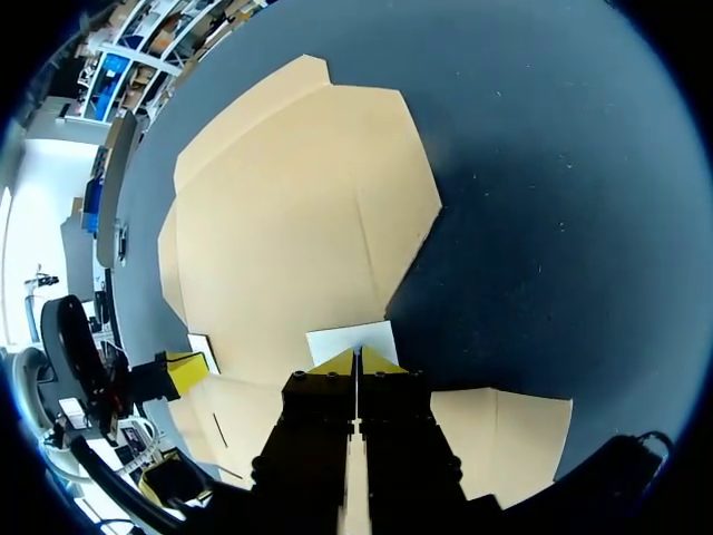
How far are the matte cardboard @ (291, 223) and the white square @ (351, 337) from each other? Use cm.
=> about 6.6cm
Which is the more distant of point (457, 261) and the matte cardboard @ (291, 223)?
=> the matte cardboard @ (291, 223)
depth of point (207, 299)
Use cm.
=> about 15.4cm
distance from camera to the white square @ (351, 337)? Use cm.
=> about 10.8cm
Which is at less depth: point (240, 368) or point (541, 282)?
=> point (541, 282)
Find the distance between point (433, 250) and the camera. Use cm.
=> about 9.4cm
